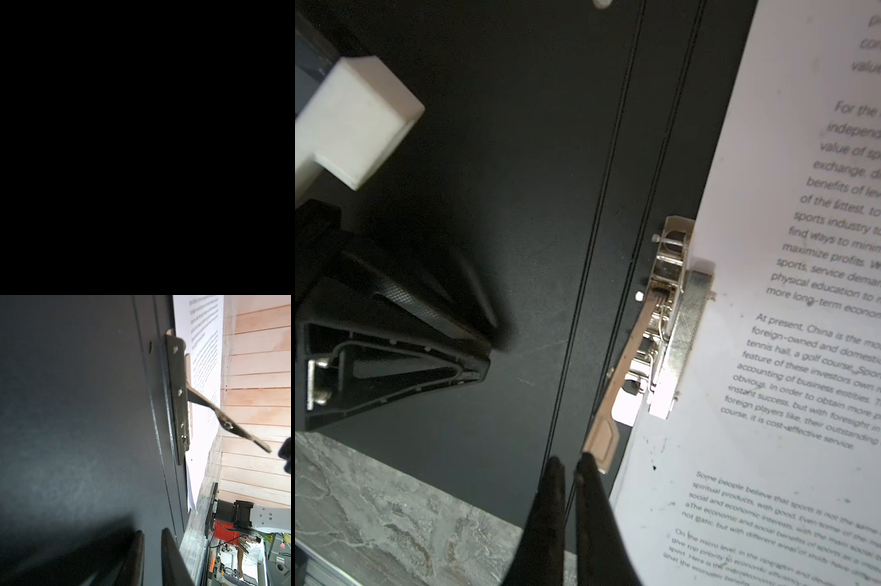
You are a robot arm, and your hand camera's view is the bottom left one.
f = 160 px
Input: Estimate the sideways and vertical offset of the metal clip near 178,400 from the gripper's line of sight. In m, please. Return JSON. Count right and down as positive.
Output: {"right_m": 0.018, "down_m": -0.064}
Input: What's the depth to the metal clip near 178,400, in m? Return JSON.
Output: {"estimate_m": 0.104}
